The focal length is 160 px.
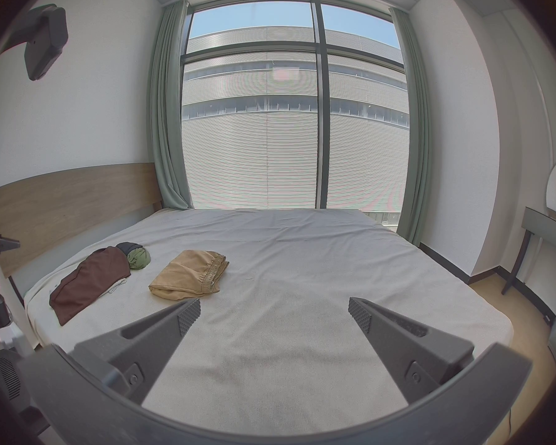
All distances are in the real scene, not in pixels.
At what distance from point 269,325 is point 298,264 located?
0.967 ft

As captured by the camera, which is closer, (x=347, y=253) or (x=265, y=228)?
(x=347, y=253)

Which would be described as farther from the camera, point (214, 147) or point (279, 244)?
point (214, 147)

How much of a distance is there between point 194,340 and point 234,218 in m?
0.96

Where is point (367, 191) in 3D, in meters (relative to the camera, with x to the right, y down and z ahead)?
(0.895, -0.308, 1.471)

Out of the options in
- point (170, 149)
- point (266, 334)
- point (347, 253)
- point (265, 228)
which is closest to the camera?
point (266, 334)

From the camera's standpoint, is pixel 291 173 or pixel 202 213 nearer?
pixel 202 213

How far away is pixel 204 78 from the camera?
3.762 ft

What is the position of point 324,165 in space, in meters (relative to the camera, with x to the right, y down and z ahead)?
(0.424, -0.514, 1.381)

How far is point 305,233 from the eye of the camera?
0.91m

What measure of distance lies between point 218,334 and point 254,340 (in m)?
0.09

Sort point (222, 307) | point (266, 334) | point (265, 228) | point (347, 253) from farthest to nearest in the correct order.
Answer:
point (265, 228) → point (347, 253) → point (222, 307) → point (266, 334)

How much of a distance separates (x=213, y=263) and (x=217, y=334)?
25.6 centimetres

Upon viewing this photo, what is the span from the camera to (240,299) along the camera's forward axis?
0.44 m

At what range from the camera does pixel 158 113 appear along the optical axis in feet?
3.50

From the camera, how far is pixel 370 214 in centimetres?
153.6

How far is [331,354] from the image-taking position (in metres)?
0.28

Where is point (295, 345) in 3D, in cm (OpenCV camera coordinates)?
(4.0, 27.6, 30.7)

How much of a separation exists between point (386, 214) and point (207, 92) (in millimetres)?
2201

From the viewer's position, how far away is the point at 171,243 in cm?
75.3

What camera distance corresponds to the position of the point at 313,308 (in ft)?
1.33

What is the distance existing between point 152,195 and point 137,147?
480mm

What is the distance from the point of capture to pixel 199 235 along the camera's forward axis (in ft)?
2.84
